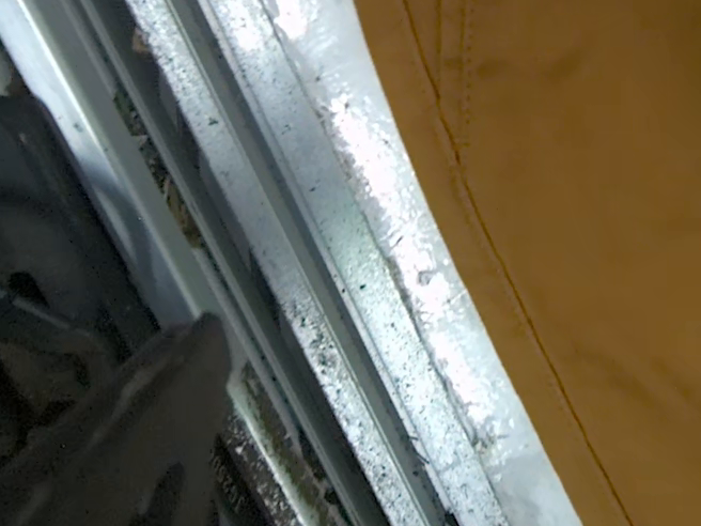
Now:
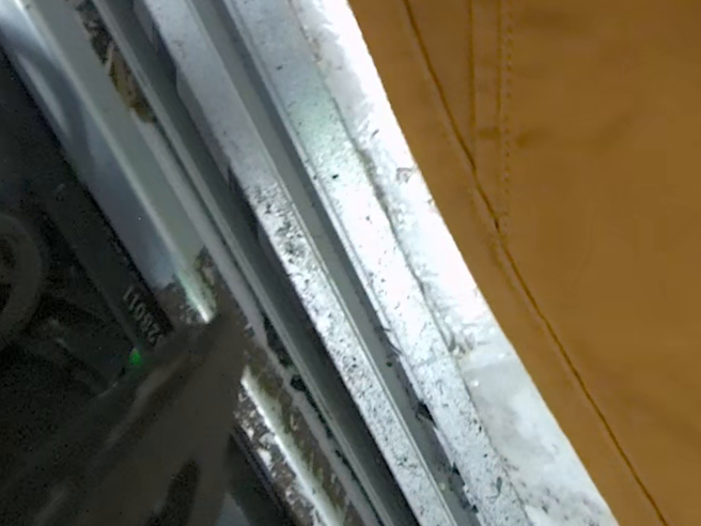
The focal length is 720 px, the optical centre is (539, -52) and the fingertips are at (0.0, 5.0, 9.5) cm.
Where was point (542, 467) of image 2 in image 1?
out of view
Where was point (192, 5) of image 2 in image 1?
[237, 139]
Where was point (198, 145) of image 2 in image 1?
[240, 267]
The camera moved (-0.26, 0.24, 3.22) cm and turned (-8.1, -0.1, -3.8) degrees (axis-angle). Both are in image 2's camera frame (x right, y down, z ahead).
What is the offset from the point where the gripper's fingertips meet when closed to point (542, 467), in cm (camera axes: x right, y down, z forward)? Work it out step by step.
Match in image 1: out of view, so can't triangulate
Estimated depth ≈ 19.9 cm
Right of the camera ≈ 0.1 cm
Down from the camera ≈ 13.4 cm
Offset = (right, down, depth) − fingertips = (0.1, 13.4, 19.9) − (0.0, 5.0, 9.5) = (0.1, 8.4, 10.4) cm
If I closed now, would that point be between the fingertips? no
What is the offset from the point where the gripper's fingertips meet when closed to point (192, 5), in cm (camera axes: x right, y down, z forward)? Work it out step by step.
Match in image 1: (237, 139)
Lens distortion: small
With the camera's turn undone = (237, 139) rotated by (8.1, 0.1, 3.8) degrees = (238, 14)
Disparity in x = 238 − 192 = 46 px
Pixels from centre = 238 − 539 = -301 px
Depth = (focal length × move right − pixels from centre × move ahead) / disparity = (720 × (-0.26) − (-301) × 3.22) / 46 = (-187.2 − (-969.22)) / 46 = 782.02 / 46 = 17.0 cm
Right of the camera = (x − centre x) × depth / focal length = (192 − 539) × 17.0 / 720 = -8.2 cm
Down from the camera = (y − centre y) × depth / focal length = (5 − (-52)) × 17.0 / 720 = 1.3 cm
Offset = (right, down, depth) − fingertips = (-8.2, 1.3, 17.0) − (0.0, 5.0, 9.5) = (-8.2, -3.7, 7.5) cm
If I closed now, would that point be between the fingertips? no
